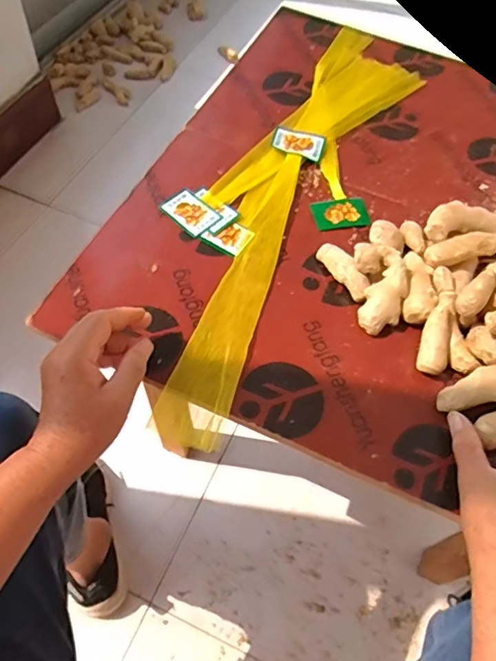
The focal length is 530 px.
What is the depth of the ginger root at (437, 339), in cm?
47.1
